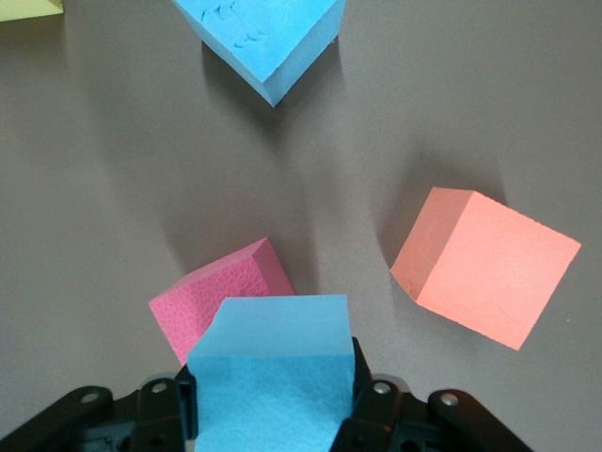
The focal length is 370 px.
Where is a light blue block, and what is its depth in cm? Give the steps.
Location: (273, 363)
Edge pixels: (192, 373), (353, 373)
Apparent size = 353 - 192 = 161 px
Physical size ≈ 5.4 cm
Depth = focal length × physical size / apparent size = 370 × 5.4 / 161 = 12.4 cm
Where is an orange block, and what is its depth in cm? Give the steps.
Location: (475, 263)
Edge pixels: (412, 230), (549, 298)
Apparent size = √((549 - 412)² + (298 - 230)²) = 153 px
Physical size ≈ 8.0 cm
Depth = focal length × physical size / apparent size = 370 × 8.0 / 153 = 19.3 cm
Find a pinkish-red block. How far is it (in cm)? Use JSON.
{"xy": [251, 272], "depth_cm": 18.2}
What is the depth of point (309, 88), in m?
0.225
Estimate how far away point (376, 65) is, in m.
0.223
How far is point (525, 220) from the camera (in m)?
0.174
